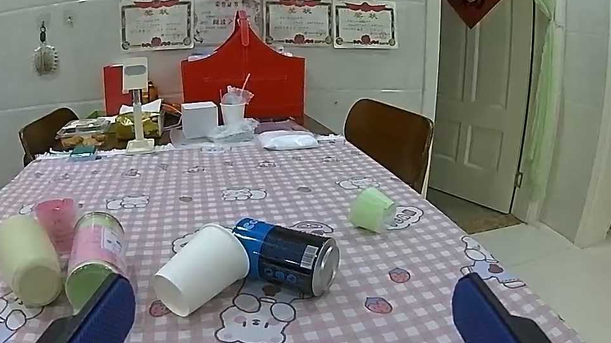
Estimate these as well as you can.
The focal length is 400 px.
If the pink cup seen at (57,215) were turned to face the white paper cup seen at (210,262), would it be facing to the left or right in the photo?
right
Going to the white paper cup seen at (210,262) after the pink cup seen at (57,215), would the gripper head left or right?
right
